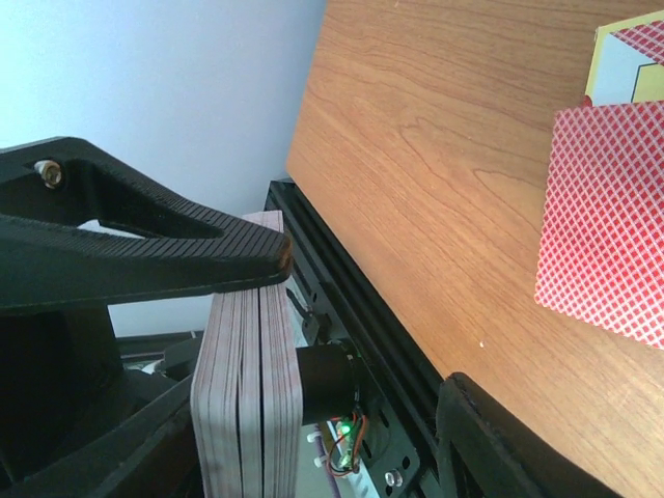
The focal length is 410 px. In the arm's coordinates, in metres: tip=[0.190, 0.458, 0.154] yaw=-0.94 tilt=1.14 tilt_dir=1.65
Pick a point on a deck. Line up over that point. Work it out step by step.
Deck: pixel (249, 384)
Spot straight below the gripper: (643, 344)
Offset right in the image ≈ 0.027 m (measured in the arm's xy plane; from this camera angle, the point appears left of the landing spot)
Offset up in the image ≈ 0.013 m (measured in the arm's xy plane; from this camera angle, the point appears below the landing spot)
Image right, in the arm's axes = (cos(yaw), sin(yaw)) = (cos(-0.94), sin(-0.94)) = (0.590, -0.808)
Image up, in the arm's axes = (-sin(yaw), cos(yaw)) = (0.808, 0.590)
Move = offset right * image right + offset up * image up = 0.027 * (0.590, -0.808) + 0.013 * (0.808, 0.590) = (0.026, -0.014) m
New position = tip + move = (0.190, 0.458) + (0.026, -0.014) = (0.216, 0.444) m
Length of the move = sqrt(0.026^2 + (-0.014)^2) = 0.030 m
Lined up to begin with (within 0.02 m)? 0.030 >= 0.02, so no
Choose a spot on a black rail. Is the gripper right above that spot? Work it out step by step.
Black rail: pixel (353, 280)
Spot straight below the gripper: (643, 344)
Offset right in the image ≈ -0.230 m
Offset up in the image ≈ 0.019 m
Image right, in the arm's axes = (cos(yaw), sin(yaw)) = (cos(-0.94), sin(-0.94)) = (0.590, -0.808)
Image up, in the arm's axes = (-sin(yaw), cos(yaw)) = (0.808, 0.590)
Move = offset right * image right + offset up * image up = -0.230 * (0.590, -0.808) + 0.019 * (0.808, 0.590) = (-0.120, 0.197) m
New position = tip + move = (0.190, 0.458) + (-0.120, 0.197) = (0.070, 0.655) m
Length of the move = sqrt((-0.120)^2 + 0.197^2) = 0.231 m
Lined up (within 0.02 m)? 0.231 >= 0.02, so no
